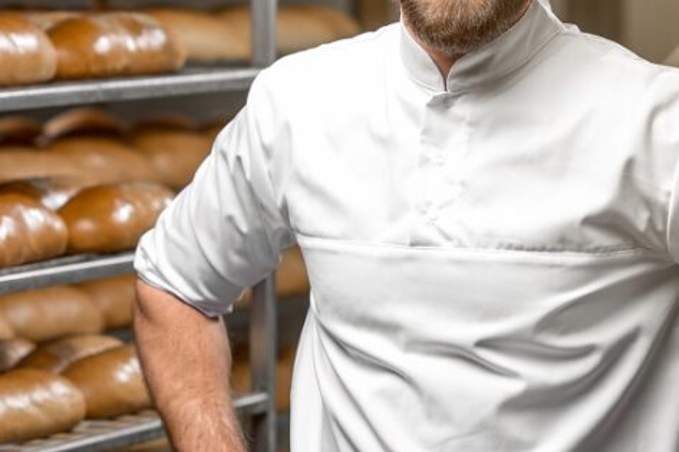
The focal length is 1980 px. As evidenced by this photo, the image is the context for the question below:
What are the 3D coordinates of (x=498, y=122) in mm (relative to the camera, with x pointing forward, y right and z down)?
(2077, 168, -109)

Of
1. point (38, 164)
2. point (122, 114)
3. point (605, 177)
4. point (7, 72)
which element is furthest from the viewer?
point (122, 114)

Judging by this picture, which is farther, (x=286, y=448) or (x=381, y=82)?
(x=286, y=448)

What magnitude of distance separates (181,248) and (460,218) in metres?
0.47

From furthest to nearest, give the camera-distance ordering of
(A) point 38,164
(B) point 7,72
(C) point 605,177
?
(A) point 38,164 → (B) point 7,72 → (C) point 605,177

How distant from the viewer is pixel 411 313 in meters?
2.09

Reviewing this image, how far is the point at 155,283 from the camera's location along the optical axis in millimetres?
2450

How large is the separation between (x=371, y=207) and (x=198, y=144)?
201 cm

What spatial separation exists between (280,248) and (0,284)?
613 mm

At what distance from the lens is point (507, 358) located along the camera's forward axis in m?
2.05

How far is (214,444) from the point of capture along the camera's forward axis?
91.9 inches

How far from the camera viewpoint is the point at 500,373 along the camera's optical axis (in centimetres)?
205

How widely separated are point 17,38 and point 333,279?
1.14m

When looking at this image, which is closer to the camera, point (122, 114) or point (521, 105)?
point (521, 105)

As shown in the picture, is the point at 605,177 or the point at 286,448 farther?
the point at 286,448

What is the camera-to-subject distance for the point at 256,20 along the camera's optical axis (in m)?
3.30

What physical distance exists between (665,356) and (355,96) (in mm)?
441

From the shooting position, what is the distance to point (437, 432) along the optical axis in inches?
81.9

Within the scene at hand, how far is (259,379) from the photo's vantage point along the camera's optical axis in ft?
11.0

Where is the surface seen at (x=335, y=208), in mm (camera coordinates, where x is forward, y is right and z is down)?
(2168, -5, -19)

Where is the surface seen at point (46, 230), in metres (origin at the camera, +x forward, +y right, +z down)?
(3.15, -0.46, 0.01)

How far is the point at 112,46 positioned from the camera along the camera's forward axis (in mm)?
3304

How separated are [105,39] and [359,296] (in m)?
1.29
